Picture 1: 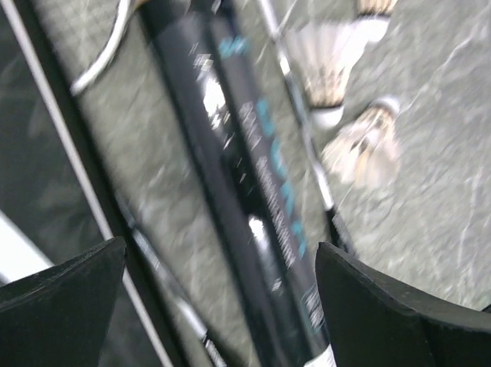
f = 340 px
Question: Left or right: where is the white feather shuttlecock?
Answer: right

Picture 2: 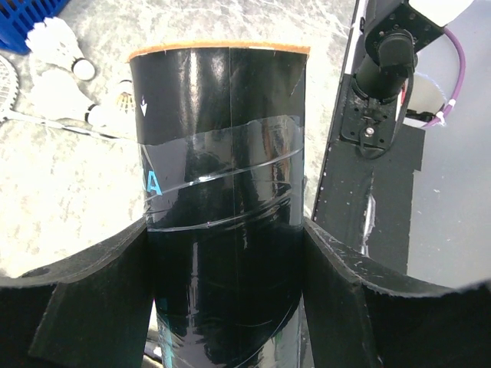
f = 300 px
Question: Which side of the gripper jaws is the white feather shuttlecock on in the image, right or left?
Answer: left

